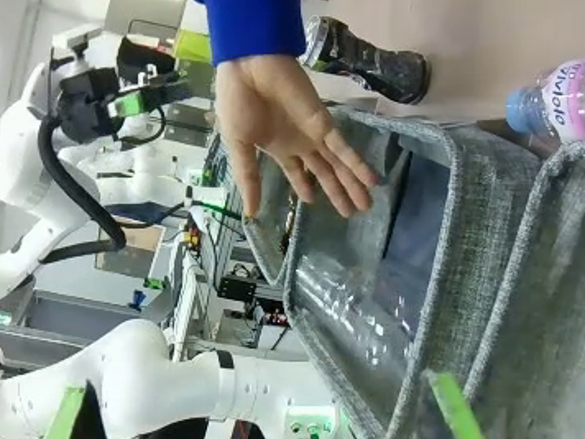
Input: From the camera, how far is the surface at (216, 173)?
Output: about 260.4 cm
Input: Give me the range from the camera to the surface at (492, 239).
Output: about 34.2 cm
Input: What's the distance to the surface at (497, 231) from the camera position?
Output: about 34.1 cm
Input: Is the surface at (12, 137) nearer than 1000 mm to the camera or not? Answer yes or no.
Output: yes
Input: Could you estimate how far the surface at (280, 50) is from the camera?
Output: about 43.6 cm
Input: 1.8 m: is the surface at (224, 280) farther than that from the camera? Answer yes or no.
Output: yes
